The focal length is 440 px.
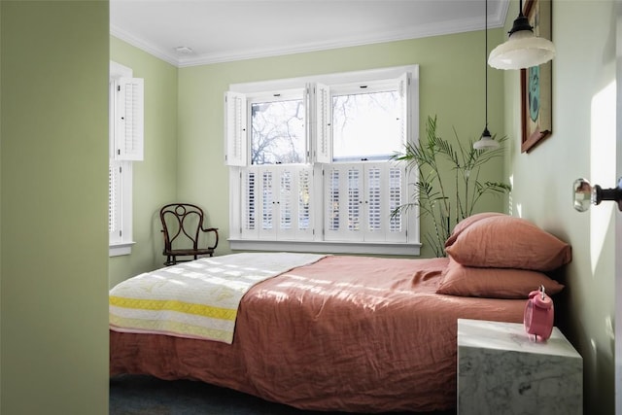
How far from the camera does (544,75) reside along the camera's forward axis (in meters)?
2.09

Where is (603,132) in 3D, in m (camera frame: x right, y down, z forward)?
(0.88, -0.22, 1.32)

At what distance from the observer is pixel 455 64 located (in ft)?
13.5

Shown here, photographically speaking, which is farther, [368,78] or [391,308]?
[368,78]

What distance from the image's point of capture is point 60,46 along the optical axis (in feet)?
3.03

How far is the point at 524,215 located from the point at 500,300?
1292 millimetres

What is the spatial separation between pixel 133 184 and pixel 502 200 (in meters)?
3.57

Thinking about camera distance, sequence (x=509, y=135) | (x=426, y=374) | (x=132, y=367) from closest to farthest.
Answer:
(x=426, y=374) < (x=132, y=367) < (x=509, y=135)

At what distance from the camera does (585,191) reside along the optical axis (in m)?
0.71

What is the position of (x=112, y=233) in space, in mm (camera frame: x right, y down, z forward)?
(-1912, 252, 4219)

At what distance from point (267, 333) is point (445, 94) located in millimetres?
3092

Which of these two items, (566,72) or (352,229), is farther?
(352,229)

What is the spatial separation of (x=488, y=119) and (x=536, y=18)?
187 centimetres

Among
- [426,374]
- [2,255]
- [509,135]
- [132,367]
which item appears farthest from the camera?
[509,135]

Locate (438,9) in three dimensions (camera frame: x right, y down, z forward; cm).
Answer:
(111, -173, 382)

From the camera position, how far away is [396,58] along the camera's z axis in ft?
14.1

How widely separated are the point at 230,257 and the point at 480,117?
8.56 feet

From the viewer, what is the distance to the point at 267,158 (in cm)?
480

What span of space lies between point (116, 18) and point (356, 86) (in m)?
2.33

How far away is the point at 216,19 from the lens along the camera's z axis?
13.2 ft

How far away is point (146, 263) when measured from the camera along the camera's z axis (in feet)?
15.2

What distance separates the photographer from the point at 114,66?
4152mm

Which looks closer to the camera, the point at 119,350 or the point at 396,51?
the point at 119,350
